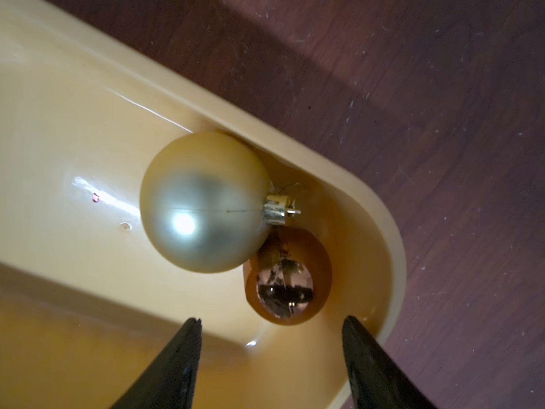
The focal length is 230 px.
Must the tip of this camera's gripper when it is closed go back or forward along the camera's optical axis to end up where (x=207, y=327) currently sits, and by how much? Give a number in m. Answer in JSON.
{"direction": "forward", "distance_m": 0.064}

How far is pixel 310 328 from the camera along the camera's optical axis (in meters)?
0.134

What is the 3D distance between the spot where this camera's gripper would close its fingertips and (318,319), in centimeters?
4.4

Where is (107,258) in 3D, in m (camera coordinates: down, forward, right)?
(0.030, 0.138, -0.099)

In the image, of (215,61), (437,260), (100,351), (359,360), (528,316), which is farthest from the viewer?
(528,316)

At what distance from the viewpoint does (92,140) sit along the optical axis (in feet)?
0.388

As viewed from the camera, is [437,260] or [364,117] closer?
[364,117]

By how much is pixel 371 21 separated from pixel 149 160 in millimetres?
135

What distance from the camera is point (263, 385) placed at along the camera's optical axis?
0.147 metres

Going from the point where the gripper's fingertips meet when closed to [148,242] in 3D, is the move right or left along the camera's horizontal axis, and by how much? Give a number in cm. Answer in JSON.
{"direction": "left", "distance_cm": 7.5}

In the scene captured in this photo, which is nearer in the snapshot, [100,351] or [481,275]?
[100,351]

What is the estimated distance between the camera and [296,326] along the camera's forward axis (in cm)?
14.6

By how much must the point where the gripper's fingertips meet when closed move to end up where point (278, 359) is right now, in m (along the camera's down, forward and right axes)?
(0.043, 0.053, 0.003)

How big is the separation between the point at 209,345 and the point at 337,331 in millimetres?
98

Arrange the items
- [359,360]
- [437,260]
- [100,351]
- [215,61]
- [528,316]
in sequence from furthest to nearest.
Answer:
[528,316] > [437,260] > [100,351] > [215,61] > [359,360]

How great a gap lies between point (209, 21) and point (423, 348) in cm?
25.6

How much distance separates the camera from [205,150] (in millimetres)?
85

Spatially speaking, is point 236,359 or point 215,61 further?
point 236,359

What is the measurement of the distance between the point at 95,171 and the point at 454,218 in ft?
0.727

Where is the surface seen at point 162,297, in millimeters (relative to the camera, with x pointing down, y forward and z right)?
(56, 150, -71)

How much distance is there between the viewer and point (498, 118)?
0.451 feet

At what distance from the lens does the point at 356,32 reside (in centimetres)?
11.7

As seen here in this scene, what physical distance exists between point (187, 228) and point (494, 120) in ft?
0.598

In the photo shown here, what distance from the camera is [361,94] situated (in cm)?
12.6

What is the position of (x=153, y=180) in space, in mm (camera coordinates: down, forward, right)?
(-9, 87, -45)

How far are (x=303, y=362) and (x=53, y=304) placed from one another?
15.5 cm

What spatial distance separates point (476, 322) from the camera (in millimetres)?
184
